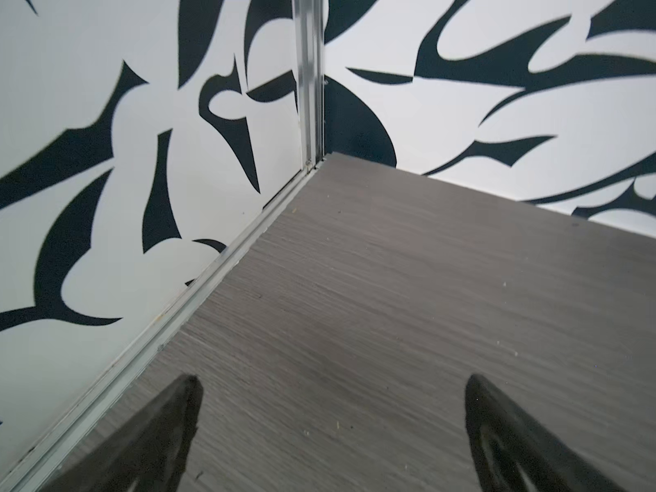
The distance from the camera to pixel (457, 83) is 36.7 centimetres.
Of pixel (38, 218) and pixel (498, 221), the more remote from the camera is pixel (498, 221).
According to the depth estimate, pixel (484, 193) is 40.0 centimetres from the camera.
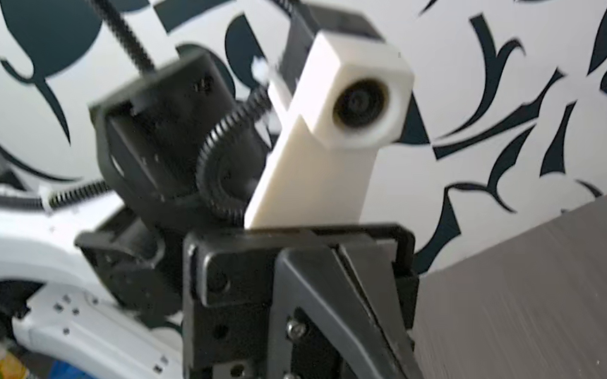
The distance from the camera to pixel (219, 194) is 23.0 centimetres.
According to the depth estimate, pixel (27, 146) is 70.6 centimetres from the camera.
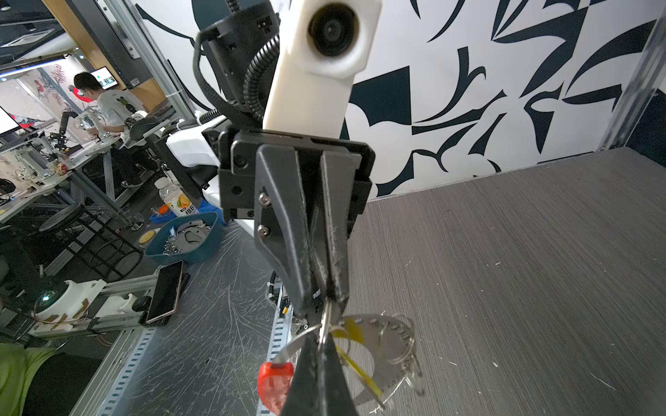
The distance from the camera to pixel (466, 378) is 35.1 centimetres.
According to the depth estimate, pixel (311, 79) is 11.9 centimetres from the camera.
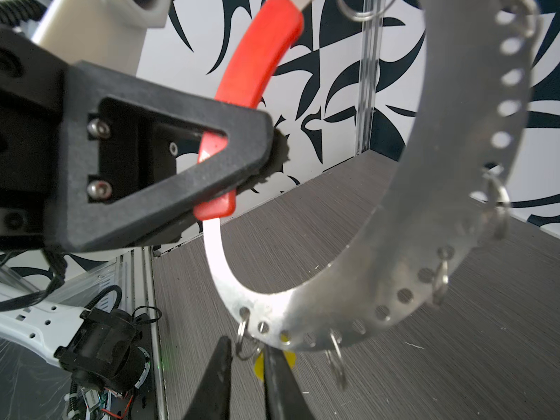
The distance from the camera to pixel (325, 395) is 34.1 centimetres.
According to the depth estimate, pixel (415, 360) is 36.4 centimetres from the camera.
